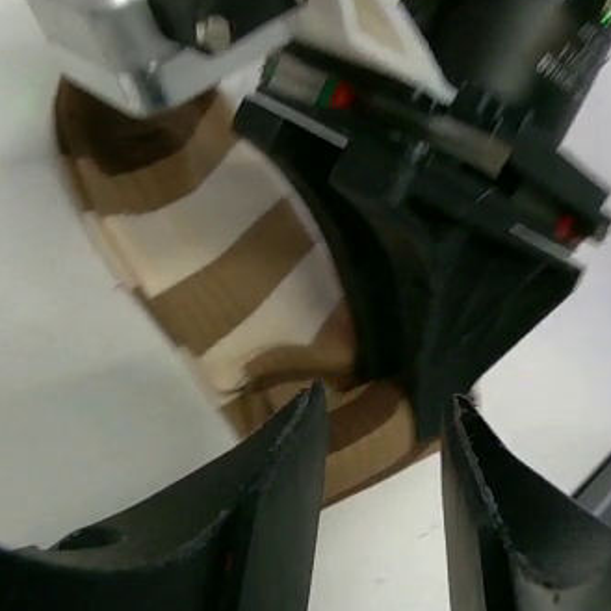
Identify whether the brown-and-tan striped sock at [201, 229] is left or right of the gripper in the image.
Left.
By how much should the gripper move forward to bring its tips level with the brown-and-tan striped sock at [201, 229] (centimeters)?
Roughly 9.5 centimeters.
